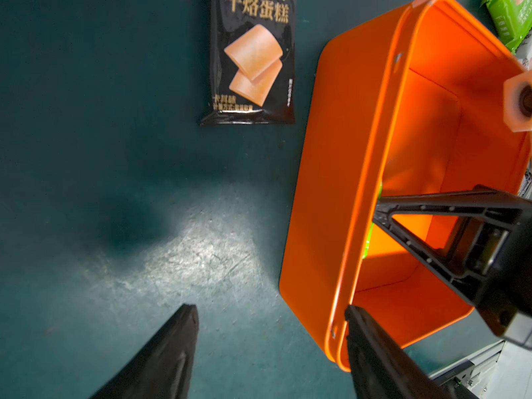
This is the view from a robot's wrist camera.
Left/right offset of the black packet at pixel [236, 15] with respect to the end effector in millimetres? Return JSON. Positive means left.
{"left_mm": 16}
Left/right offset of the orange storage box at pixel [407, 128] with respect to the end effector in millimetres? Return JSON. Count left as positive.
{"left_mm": -112}
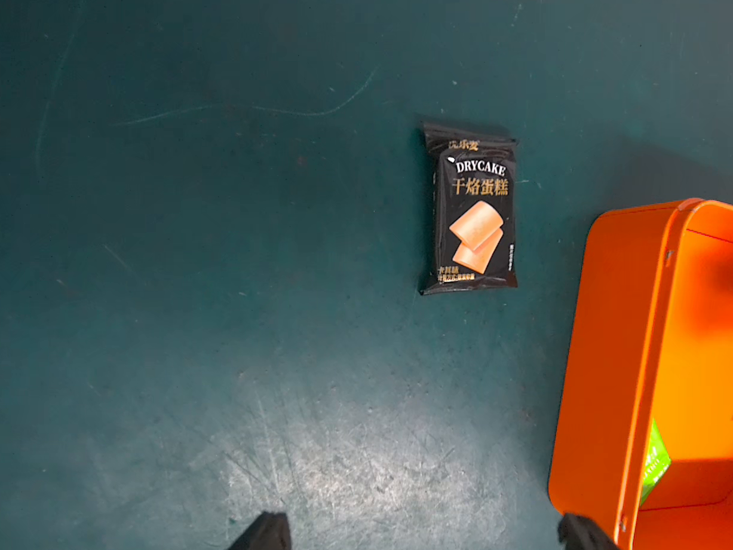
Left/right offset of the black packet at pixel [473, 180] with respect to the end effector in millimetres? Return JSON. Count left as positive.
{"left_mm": -22}
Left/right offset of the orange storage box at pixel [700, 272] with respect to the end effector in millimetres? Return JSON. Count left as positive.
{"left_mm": -186}
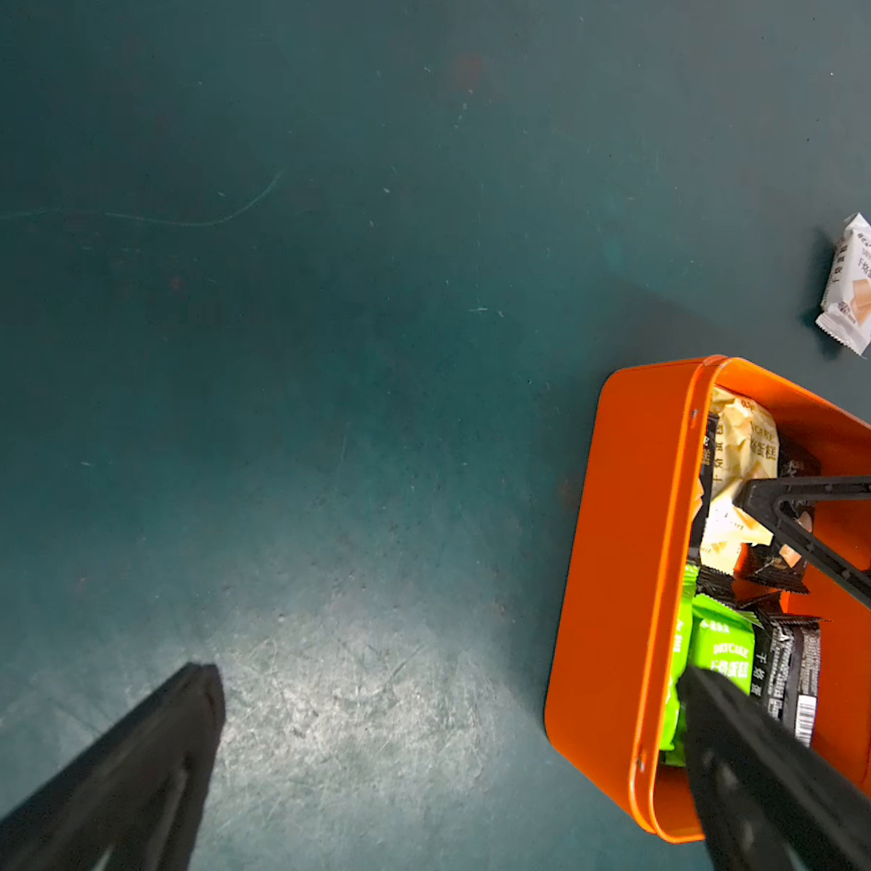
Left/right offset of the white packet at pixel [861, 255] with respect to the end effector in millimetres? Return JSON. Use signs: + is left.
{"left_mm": -281}
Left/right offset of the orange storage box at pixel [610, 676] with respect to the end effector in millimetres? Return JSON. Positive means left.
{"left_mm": -64}
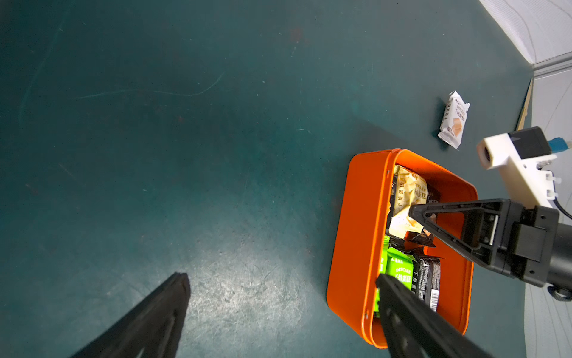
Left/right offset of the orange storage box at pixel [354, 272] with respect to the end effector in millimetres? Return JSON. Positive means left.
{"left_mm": -71}
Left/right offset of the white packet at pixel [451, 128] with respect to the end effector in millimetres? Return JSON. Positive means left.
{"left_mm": -273}
